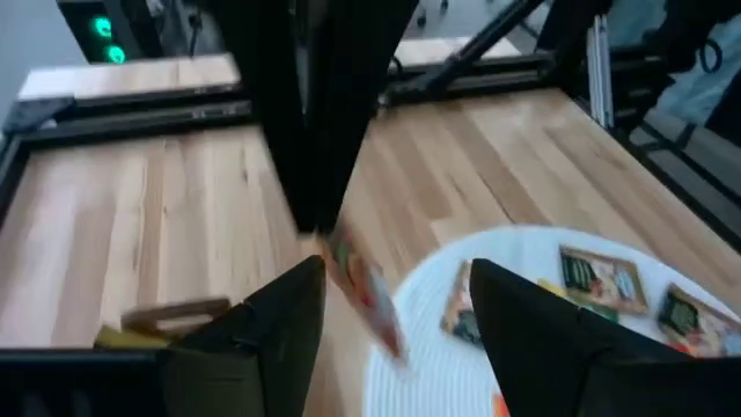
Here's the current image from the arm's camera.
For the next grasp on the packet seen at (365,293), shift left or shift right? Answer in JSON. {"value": "left"}
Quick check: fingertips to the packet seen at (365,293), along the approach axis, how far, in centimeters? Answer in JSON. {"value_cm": 0.8}
